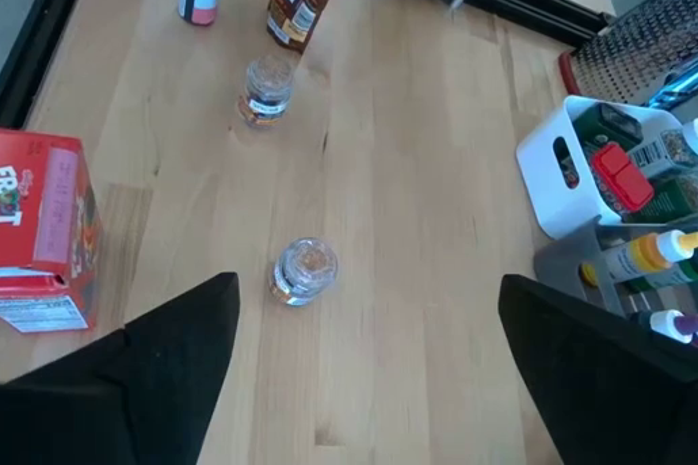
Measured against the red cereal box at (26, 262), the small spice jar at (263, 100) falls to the right in the image.
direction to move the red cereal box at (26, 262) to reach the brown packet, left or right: right
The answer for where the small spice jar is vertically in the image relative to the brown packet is down.
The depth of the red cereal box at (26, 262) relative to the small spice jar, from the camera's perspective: closer.
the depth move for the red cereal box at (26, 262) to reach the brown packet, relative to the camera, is farther
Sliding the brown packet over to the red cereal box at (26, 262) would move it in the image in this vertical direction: down.
